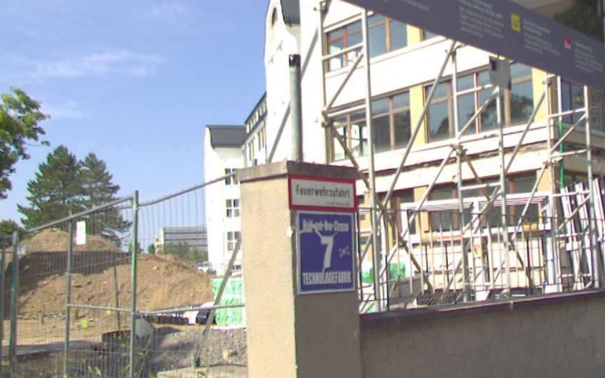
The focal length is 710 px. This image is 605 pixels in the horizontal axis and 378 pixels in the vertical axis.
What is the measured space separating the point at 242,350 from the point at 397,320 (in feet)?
19.0

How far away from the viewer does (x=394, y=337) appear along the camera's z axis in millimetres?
4801

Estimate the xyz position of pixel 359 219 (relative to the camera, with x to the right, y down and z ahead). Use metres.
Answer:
(0.37, 0.19, 4.54)

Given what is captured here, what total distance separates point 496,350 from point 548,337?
2.97 feet

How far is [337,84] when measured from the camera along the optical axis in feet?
19.6

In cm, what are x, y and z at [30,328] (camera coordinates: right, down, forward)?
(-792, 399, 2092)

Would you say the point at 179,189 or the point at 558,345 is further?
the point at 558,345

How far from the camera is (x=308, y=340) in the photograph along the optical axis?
10.8m

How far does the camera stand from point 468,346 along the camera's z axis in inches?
213

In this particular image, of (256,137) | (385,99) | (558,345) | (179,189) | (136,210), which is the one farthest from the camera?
(256,137)

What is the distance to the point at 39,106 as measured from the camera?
29618 millimetres

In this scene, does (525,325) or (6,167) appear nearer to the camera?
(525,325)

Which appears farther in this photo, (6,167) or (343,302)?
(6,167)

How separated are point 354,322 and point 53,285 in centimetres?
2404

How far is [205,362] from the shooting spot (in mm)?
10220

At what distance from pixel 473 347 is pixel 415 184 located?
24.3 metres

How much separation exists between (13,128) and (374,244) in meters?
26.7

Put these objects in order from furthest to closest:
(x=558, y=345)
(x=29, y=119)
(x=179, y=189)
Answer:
(x=29, y=119)
(x=558, y=345)
(x=179, y=189)

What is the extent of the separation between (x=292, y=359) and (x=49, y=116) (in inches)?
888

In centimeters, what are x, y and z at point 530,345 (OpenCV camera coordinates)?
(199, 133, 597)

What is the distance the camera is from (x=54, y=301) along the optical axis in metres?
25.6

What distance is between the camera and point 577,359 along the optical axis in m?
6.56

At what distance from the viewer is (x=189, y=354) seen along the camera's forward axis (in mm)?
10539
